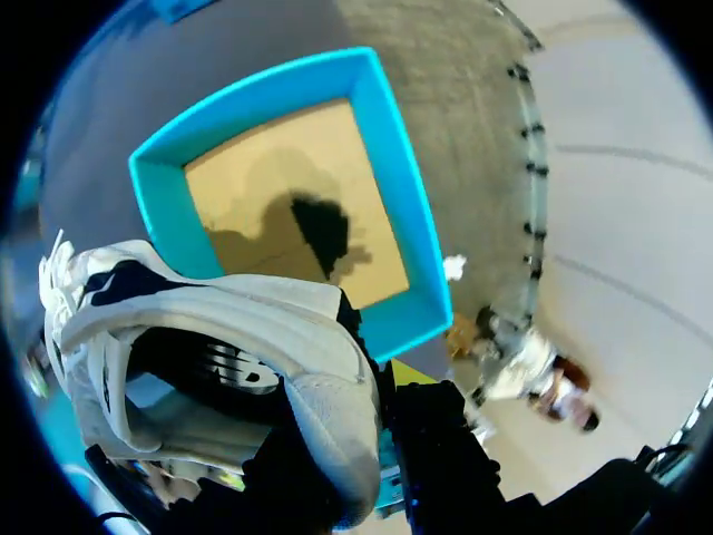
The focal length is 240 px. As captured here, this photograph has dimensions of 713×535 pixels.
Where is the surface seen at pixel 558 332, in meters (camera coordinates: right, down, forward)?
(1.515, 0.477, 1.423)

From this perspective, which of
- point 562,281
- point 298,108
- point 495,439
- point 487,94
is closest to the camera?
point 298,108

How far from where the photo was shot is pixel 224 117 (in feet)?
0.634

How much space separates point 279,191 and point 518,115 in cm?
179.9

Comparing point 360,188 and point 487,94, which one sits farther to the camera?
point 487,94

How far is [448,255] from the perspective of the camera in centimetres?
136.0

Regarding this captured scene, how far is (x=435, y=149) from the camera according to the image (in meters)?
1.124

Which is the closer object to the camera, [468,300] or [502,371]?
[502,371]

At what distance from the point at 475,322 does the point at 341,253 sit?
154.1 cm

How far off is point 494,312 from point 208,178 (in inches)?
70.15

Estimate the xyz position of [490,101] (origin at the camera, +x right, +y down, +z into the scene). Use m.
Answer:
(0.780, -1.136, 1.091)

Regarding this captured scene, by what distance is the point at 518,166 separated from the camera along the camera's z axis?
1.298m

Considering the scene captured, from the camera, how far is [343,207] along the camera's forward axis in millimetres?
353

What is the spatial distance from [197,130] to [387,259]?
1.155 feet

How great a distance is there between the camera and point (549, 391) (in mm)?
1078

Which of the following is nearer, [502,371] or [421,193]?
[421,193]

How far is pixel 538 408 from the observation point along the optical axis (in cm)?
112.6

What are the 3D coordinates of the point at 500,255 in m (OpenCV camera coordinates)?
(0.910, -0.130, 1.488)

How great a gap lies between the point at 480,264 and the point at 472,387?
4.368 ft

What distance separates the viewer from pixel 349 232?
0.368m

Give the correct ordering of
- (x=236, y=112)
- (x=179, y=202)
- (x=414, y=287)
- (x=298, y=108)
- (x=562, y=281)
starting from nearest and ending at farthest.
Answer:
(x=236, y=112) < (x=179, y=202) < (x=298, y=108) < (x=414, y=287) < (x=562, y=281)

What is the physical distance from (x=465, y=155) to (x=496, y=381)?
4.383 feet

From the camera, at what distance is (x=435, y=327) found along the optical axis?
1.019 ft
